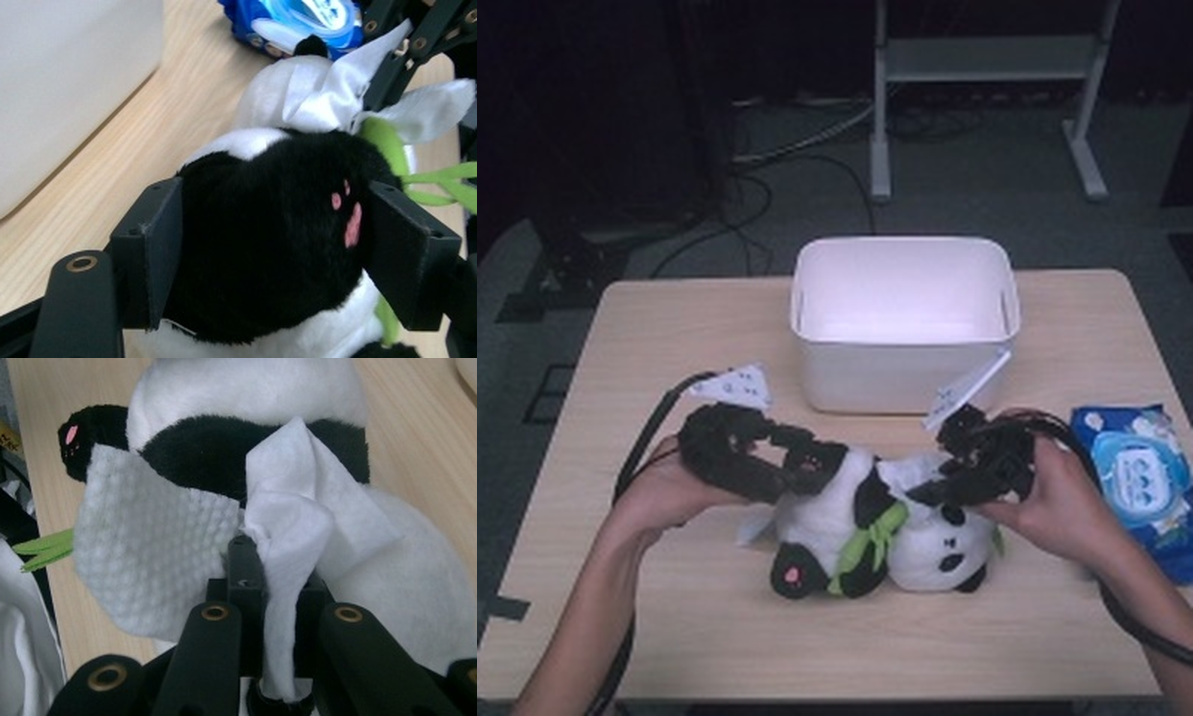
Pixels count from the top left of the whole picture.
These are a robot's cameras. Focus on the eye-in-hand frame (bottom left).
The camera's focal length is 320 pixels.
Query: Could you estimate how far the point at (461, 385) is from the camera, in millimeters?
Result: Maybe 234 millimeters.
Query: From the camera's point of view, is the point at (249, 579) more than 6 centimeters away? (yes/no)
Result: yes
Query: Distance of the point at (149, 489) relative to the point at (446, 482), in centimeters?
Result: 20.6 centimeters or so.
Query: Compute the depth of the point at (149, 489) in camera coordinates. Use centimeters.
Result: 8.8 centimeters, roughly.
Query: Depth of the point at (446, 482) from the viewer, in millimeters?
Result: 215 millimeters, roughly.
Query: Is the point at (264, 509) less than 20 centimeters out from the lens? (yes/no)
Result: yes
